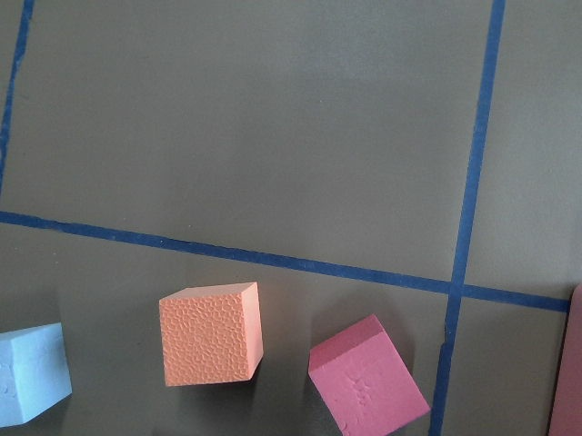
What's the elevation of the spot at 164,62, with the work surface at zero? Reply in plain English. Relative to the work surface, the height of the spot at 164,62 is 0.0 cm.
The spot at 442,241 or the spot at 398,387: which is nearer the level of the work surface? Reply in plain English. Of the spot at 442,241 and the spot at 398,387, the spot at 442,241 is lower.
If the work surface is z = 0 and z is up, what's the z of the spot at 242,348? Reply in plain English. The spot at 242,348 is 6.1 cm above the work surface.
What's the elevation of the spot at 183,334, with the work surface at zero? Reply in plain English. Measured up from the work surface, the spot at 183,334 is at 6.1 cm.
